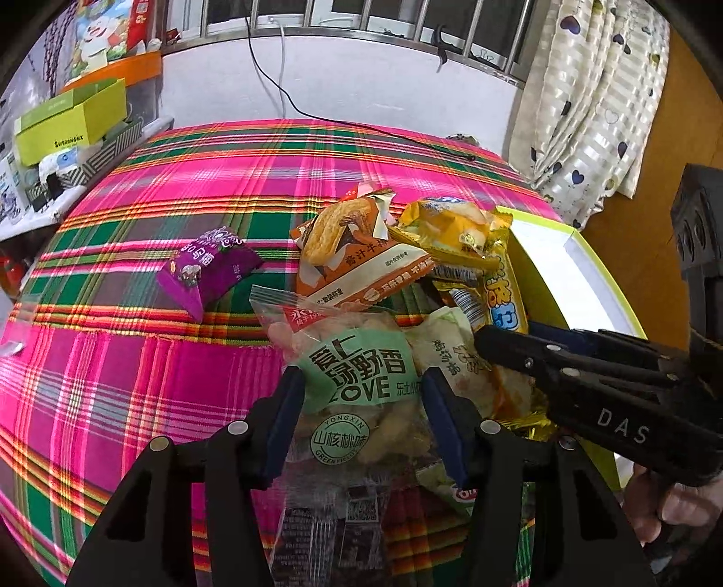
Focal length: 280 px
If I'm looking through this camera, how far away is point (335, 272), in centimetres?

15.0 cm.

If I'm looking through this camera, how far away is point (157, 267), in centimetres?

17.8 cm.

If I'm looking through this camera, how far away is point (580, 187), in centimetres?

63.6 cm.

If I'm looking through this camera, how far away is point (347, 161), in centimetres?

33.2 cm.

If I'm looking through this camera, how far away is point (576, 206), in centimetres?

69.9 cm.

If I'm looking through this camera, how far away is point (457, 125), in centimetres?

64.5 cm.

